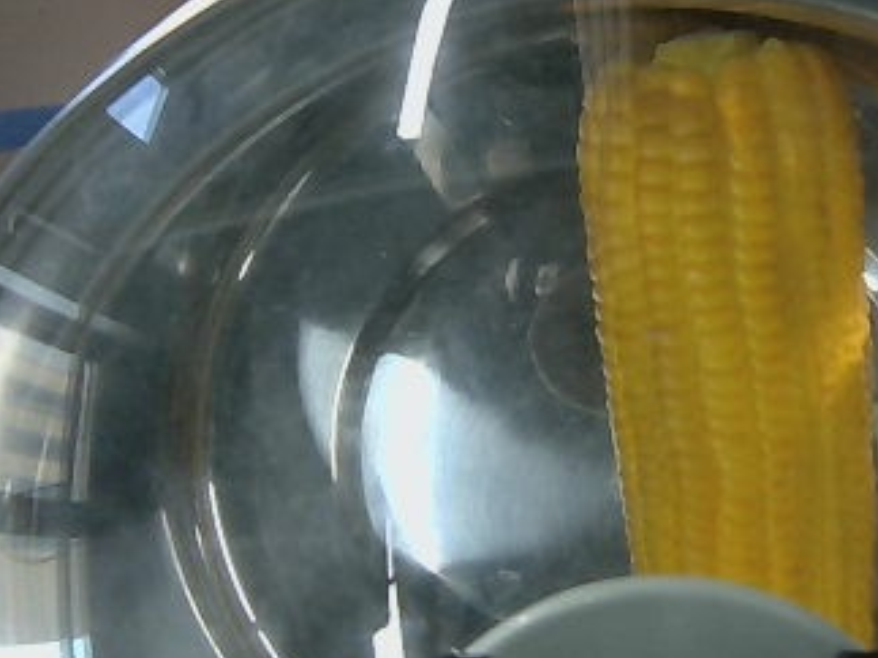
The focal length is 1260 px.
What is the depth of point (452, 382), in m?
0.284
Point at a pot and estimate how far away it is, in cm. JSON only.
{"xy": [237, 422], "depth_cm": 26.1}
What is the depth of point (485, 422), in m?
0.286
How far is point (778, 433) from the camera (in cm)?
21.9
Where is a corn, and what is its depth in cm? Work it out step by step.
Position in the image: (718, 164)
Edges: (603, 348), (869, 334)
Size in the image = √((869 - 603)² + (348 - 334)²) = 266 px
Physical size ≈ 4.8 cm
Depth = focal length × physical size / size in the image = 1260 × 4.8 / 266 = 22.7 cm
